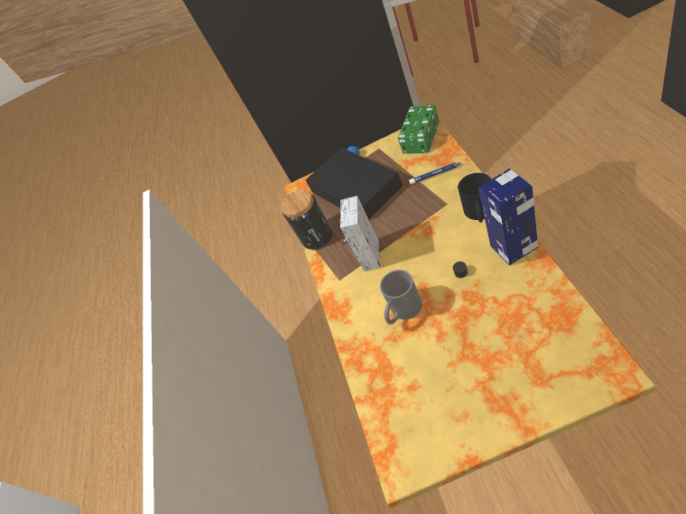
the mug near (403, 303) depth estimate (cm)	104.7
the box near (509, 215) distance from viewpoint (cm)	97.6
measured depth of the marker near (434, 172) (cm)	131.9
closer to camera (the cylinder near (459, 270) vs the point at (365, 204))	cylinder near (459, 270)
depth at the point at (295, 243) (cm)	243.3
